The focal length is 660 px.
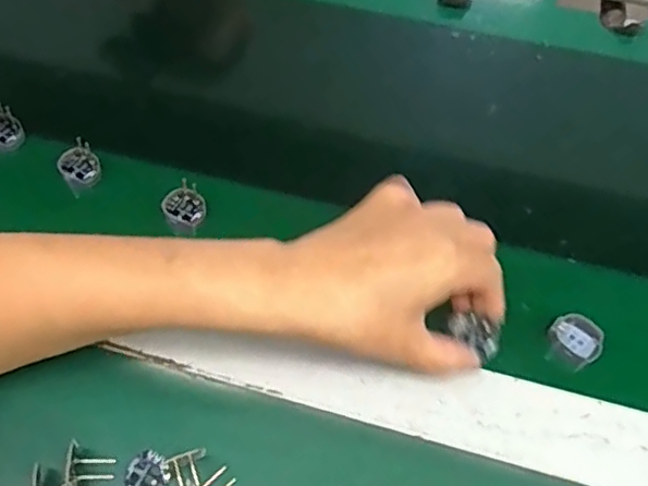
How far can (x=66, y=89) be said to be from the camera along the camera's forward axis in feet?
3.346

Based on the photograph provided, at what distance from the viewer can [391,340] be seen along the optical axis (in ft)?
1.121

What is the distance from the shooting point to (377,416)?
1.237 ft

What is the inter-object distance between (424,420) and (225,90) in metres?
0.851

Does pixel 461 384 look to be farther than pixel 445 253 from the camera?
Yes

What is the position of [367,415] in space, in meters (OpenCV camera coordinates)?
(0.024, 0.096, 0.378)

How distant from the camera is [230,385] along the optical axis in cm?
38.2

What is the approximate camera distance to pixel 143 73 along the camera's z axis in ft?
3.409

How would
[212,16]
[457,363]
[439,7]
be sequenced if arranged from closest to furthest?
[457,363]
[439,7]
[212,16]

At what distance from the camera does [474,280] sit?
0.356 meters

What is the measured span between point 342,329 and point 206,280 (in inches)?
2.75

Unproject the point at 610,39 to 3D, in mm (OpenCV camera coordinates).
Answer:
(251, -179, 596)

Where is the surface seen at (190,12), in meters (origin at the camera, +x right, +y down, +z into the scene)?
(-0.202, -0.349, 0.972)

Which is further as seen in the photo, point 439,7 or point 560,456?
point 439,7

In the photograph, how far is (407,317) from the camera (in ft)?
1.110

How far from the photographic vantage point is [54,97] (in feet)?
3.344

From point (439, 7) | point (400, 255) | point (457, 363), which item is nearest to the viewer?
point (400, 255)

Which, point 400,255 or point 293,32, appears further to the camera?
point 293,32

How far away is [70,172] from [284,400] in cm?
21.7

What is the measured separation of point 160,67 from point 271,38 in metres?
0.186

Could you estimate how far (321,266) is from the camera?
1.094 ft

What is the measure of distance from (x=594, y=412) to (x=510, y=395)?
0.046 m

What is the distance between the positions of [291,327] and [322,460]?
10.2 cm
